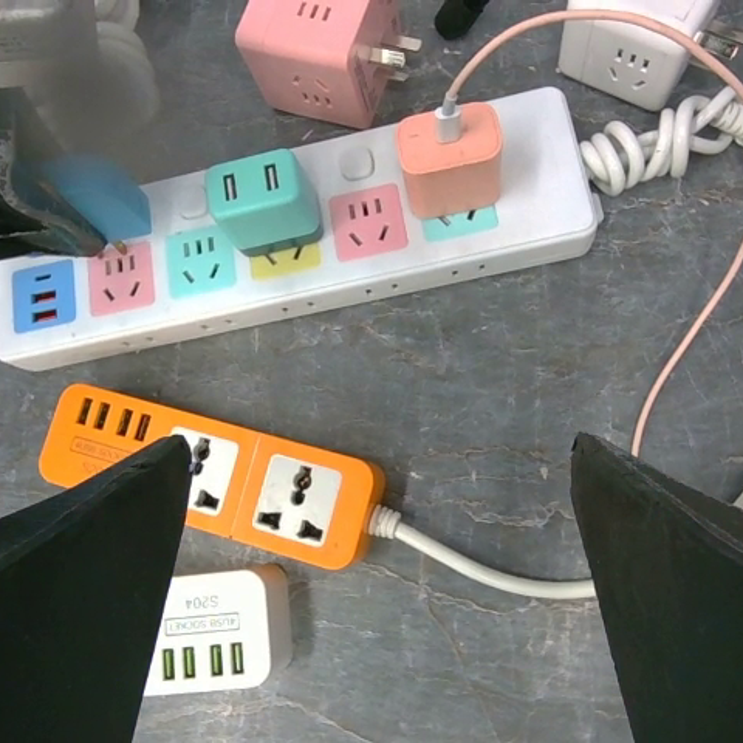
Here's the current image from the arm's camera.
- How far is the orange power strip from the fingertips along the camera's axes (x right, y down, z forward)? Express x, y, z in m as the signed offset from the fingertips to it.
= (-0.043, 0.036, 0.144)
